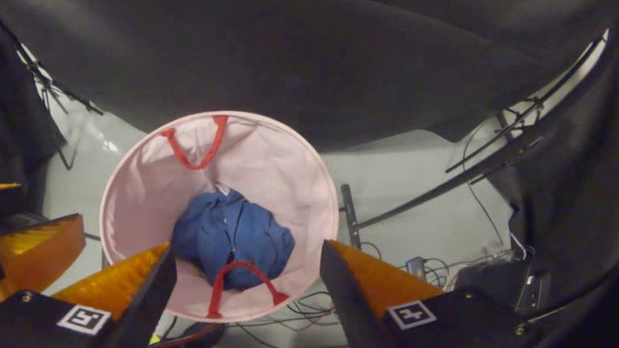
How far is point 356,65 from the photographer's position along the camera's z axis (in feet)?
1.60

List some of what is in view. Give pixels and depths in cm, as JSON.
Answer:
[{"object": "pink hamper", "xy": [131, 202], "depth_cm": 38.2}]

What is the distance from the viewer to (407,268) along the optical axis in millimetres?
793

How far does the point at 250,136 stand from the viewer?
0.48 meters

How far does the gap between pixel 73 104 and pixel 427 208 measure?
4.844 ft

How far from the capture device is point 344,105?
2.041 feet

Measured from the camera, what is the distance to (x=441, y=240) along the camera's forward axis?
859 millimetres

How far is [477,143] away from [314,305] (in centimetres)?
96.0

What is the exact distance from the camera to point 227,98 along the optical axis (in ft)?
1.96

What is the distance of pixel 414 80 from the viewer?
522 mm

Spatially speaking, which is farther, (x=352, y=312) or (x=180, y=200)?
(x=180, y=200)

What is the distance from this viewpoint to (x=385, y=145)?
39.02 inches

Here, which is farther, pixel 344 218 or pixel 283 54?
pixel 344 218

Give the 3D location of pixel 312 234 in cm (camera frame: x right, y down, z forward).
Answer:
(0.8, 11.7, 46.6)

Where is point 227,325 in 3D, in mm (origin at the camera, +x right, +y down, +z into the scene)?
(-193, 485, 641)

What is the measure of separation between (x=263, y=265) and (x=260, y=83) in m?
0.45

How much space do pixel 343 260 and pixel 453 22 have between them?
463 millimetres

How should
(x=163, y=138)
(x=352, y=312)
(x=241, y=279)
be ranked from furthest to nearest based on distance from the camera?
(x=241, y=279), (x=163, y=138), (x=352, y=312)
